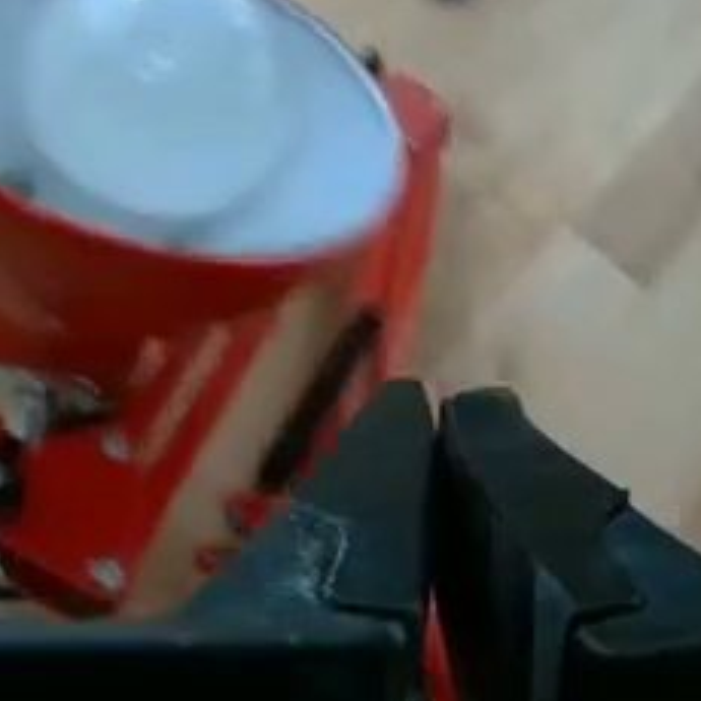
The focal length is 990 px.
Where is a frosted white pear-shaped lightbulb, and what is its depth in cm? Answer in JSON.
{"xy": [150, 77], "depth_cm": 20.0}
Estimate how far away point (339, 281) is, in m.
0.354
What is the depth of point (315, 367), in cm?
32.7
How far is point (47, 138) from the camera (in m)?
0.189
